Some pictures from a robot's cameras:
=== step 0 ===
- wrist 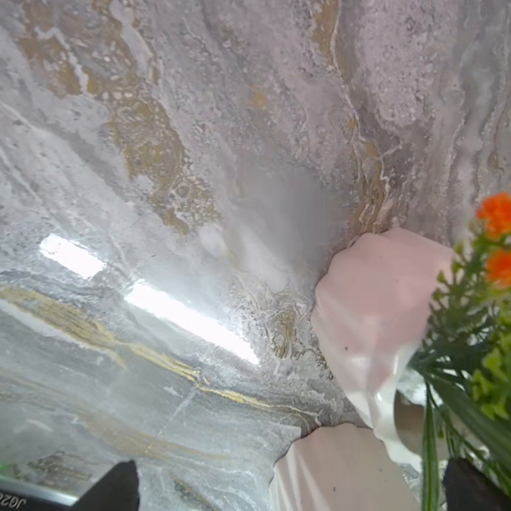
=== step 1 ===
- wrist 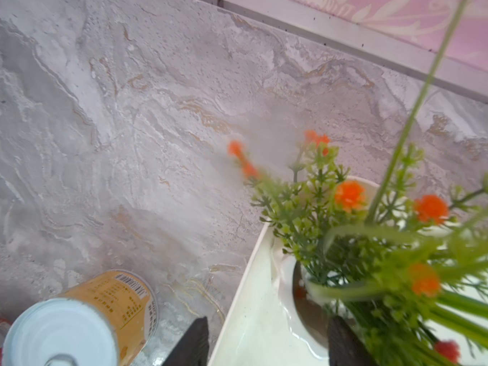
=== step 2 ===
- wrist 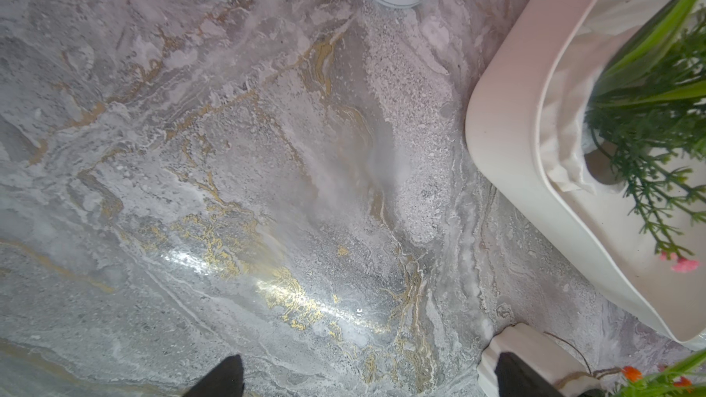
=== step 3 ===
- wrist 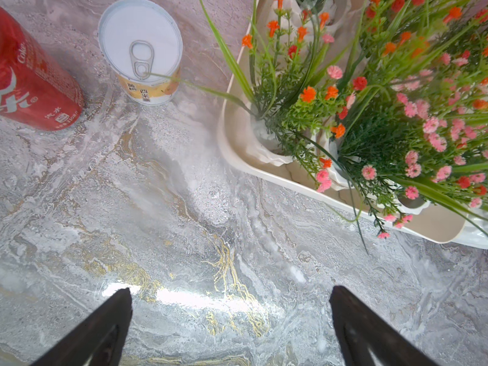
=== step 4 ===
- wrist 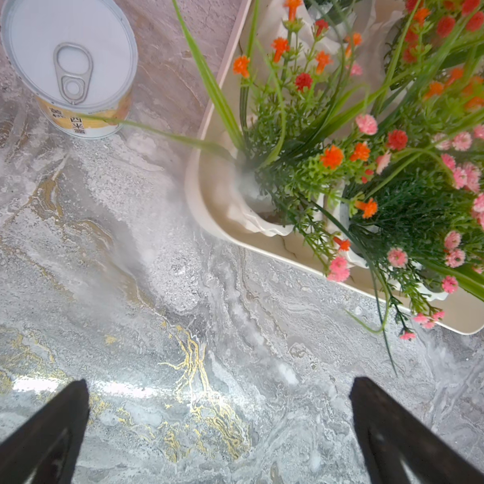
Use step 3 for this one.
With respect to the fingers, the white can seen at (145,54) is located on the left.
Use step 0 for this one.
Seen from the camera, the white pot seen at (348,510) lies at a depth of 187 mm.
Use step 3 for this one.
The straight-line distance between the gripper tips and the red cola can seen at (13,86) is 191 mm.
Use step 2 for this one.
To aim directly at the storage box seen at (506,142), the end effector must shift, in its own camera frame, up.
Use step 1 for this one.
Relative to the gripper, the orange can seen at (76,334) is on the left.
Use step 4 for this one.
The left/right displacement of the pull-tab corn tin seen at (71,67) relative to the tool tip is 92 mm to the left.
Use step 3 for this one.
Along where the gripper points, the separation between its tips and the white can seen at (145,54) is 164 mm.
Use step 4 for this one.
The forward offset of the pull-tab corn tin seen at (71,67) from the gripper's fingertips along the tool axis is 132 mm.
